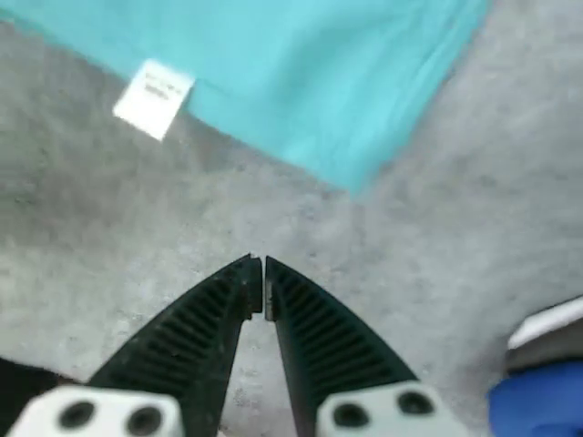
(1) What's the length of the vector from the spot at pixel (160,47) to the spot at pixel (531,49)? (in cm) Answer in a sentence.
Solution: The straight-line distance between the spot at pixel (160,47) and the spot at pixel (531,49) is 12.8cm.
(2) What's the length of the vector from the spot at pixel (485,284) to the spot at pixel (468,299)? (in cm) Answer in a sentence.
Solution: The straight-line distance between the spot at pixel (485,284) and the spot at pixel (468,299) is 1.2cm.
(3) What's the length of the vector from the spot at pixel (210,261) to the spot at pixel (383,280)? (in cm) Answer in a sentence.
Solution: The straight-line distance between the spot at pixel (210,261) and the spot at pixel (383,280) is 8.6cm.
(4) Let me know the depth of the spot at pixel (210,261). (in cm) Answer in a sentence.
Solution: Along the camera's viewing axis, the spot at pixel (210,261) is 20.4cm out.
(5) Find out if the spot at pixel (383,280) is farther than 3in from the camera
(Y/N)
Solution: Y
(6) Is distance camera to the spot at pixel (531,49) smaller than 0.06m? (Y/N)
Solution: N
